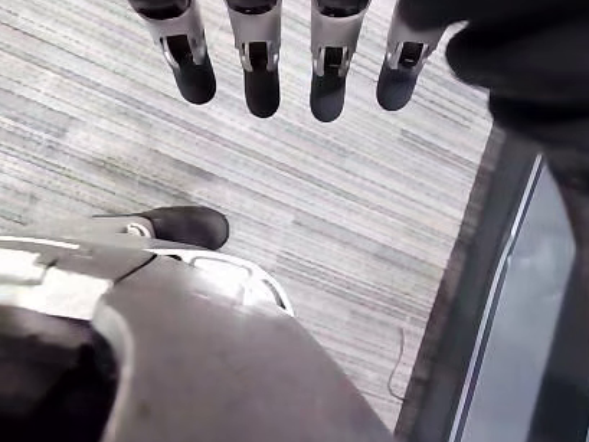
From where the picture was taken, the striped floor near (12, 71) is about 20.7 inches away.
Seen from the camera, point (437, 353) lies at a depth of 24.5 inches.
The z-distance from the camera to point (81, 77) is 21.3 inches.
From the viewpoint of this photo, point (481, 173) is 25.5 inches away.
Between point (386, 326) and the striped floor near (12, 71), the distance is 22.4 inches.
